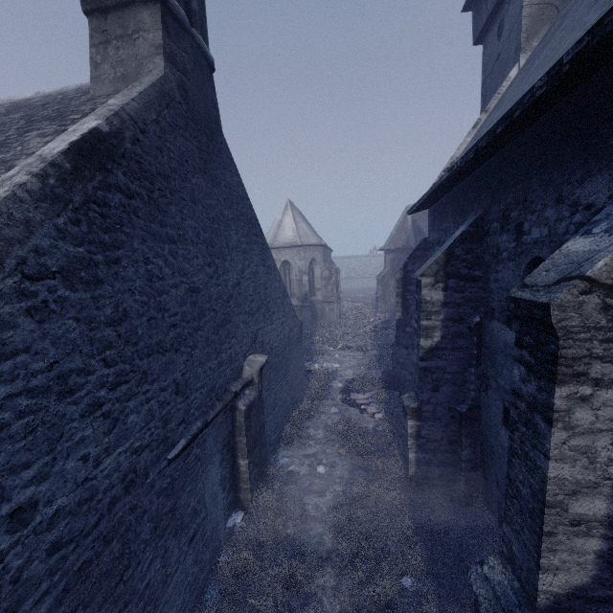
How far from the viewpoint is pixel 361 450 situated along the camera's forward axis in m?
8.83

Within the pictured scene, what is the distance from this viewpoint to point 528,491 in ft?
8.60

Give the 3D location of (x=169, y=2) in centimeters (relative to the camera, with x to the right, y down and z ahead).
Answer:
(-218, -481, 485)

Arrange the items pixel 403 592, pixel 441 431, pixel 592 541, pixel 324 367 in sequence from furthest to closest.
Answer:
pixel 324 367
pixel 441 431
pixel 403 592
pixel 592 541

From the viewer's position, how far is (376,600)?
4840 millimetres

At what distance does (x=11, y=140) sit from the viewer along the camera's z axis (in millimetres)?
4020

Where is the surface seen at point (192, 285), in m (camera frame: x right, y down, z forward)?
(-1.89, -0.34, 5.06)

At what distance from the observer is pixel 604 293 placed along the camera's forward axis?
2.14m

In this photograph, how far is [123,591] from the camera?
128 inches

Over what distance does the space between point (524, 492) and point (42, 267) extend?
4522 mm

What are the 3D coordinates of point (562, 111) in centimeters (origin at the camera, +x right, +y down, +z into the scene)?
(308, -234, 369)

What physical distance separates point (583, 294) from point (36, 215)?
4.23m

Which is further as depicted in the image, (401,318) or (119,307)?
(401,318)

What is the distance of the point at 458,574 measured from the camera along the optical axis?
506cm

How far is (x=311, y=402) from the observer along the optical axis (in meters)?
12.3

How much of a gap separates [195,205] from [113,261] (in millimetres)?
2398

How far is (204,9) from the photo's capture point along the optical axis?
616cm

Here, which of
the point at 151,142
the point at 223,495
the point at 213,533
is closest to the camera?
the point at 151,142

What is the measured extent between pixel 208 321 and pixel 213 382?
1155mm

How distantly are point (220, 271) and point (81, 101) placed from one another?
3.41 metres

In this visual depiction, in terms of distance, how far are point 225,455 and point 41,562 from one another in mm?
4044

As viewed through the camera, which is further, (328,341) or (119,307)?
(328,341)

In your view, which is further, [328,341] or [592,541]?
[328,341]
